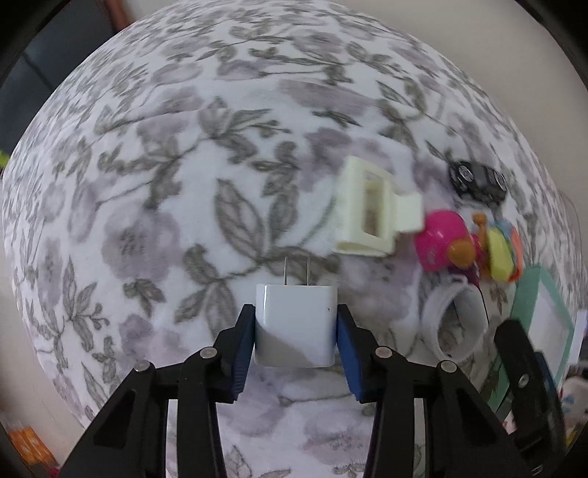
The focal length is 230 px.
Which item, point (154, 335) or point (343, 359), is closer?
point (343, 359)

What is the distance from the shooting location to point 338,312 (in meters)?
0.107

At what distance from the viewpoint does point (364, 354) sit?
2.96 inches

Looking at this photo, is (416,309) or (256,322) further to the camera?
(416,309)

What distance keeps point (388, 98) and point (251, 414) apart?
0.279 m

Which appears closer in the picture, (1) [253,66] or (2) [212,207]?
(2) [212,207]

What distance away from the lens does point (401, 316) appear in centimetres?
13.3

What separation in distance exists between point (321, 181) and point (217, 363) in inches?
4.80

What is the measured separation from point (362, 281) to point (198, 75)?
23.8 cm

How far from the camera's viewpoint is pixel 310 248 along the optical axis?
0.136 m

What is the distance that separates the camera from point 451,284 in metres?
0.114

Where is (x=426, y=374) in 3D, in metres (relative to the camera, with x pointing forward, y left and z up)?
(0.064, -0.050, -0.046)

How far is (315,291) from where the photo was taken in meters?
0.106

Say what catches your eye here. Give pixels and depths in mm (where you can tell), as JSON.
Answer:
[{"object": "white blanket", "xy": [184, 184], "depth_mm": 138}, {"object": "black toy car", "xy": [478, 180], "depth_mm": 133}, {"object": "white smart band", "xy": [452, 324]}, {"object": "cream plastic clip", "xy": [368, 213], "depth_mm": 116}, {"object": "white wall charger", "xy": [296, 325], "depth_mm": 103}]

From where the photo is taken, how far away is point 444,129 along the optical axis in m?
0.151

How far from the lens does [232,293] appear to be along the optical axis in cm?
13.0

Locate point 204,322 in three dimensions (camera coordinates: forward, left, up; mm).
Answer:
(125, 54, -42)

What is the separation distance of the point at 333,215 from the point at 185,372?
4.67 inches
